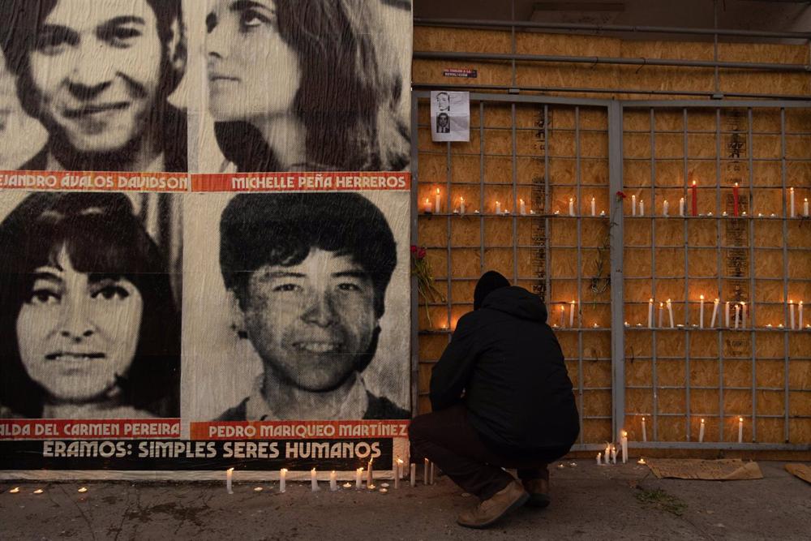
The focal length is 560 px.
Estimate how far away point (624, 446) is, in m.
4.719
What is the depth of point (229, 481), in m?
4.168
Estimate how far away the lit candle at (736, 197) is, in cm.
498.8
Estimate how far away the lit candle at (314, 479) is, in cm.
423.6
